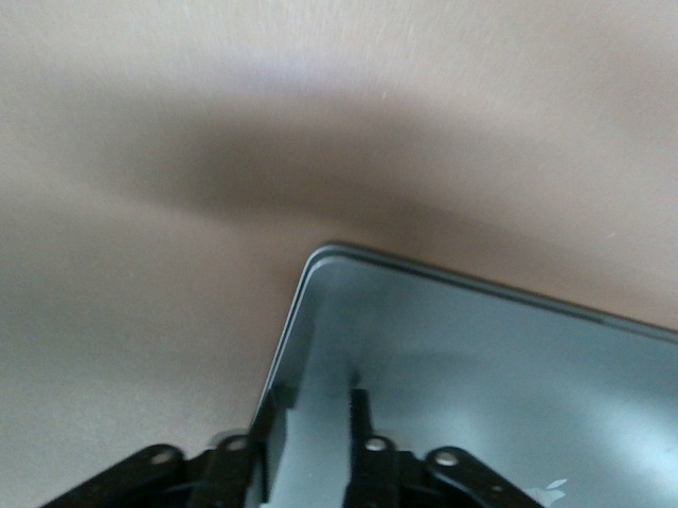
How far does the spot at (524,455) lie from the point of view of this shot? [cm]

20.6 cm.

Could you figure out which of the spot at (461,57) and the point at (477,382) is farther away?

The point at (477,382).

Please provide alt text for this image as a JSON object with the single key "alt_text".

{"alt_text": "Black gripper fingers in front of the corner of a flat grey device with a partly visible apple-shaped logo, on a beige surface."}

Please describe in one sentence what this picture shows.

A close view shows the rounded corner of a flat, grey device bearing part of an apple-shaped logo, resting on a beige surface with black gripper fingers in the foreground.

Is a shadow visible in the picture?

Yes, a shadow is visible.

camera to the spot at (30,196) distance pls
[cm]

12.7 cm.

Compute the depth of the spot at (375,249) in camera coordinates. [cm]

15.0 cm.

